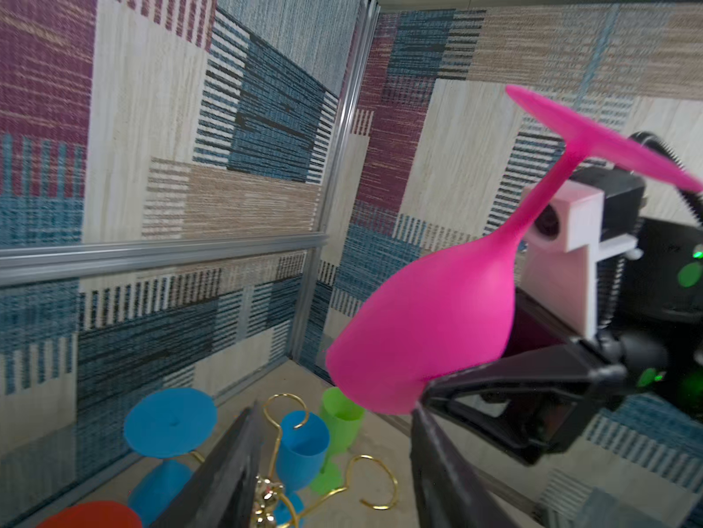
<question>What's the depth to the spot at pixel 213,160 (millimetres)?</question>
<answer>Its depth is about 503 mm.</answer>
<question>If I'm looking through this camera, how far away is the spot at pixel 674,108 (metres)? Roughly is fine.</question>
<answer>0.53 m, roughly.</answer>
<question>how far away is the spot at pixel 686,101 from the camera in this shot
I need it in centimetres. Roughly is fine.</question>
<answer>The spot at pixel 686,101 sits about 52 cm away.</answer>
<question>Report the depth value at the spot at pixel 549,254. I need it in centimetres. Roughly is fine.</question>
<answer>It's about 19 cm away.</answer>
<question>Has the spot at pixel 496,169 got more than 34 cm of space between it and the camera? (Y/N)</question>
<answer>Y</answer>
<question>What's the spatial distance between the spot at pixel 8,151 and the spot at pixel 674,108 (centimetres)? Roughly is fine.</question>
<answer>approx 95 cm</answer>
